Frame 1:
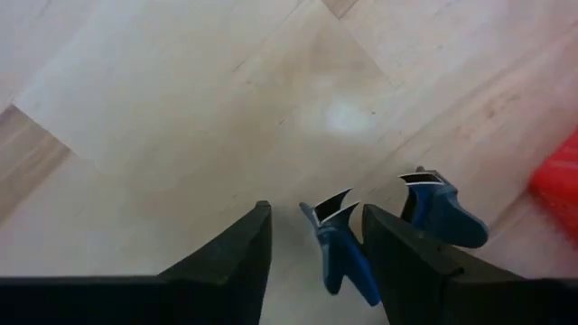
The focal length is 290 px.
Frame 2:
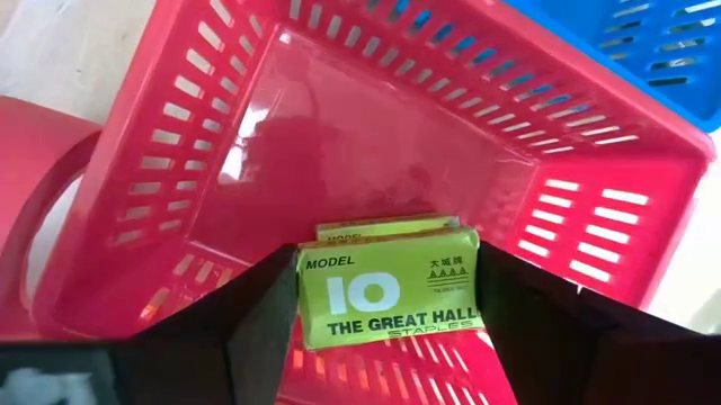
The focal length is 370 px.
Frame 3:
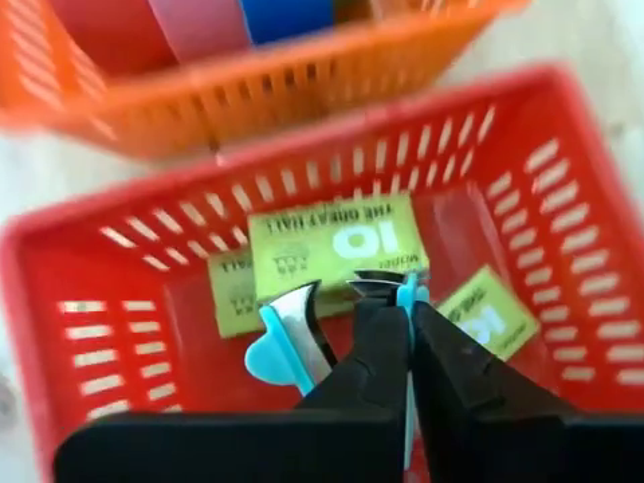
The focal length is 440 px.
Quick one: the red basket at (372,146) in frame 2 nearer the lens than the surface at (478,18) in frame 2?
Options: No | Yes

No

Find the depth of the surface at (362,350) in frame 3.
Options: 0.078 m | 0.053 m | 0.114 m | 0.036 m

0.078 m

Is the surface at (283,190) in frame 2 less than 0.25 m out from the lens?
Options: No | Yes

Yes

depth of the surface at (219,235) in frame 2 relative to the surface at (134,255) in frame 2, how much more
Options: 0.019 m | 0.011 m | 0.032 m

0.032 m

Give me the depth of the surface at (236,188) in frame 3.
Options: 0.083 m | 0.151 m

0.151 m

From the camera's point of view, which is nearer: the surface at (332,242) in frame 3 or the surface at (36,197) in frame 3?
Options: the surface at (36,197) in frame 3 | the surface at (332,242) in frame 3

the surface at (332,242) in frame 3

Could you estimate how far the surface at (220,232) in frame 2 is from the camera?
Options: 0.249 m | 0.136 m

0.136 m

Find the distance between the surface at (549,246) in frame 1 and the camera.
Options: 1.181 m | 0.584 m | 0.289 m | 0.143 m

0.143 m

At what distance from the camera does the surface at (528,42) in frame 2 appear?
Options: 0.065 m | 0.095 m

0.095 m

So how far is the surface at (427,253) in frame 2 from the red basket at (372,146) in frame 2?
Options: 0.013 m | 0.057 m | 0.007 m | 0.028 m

0.057 m

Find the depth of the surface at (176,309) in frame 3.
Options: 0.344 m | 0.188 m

0.188 m

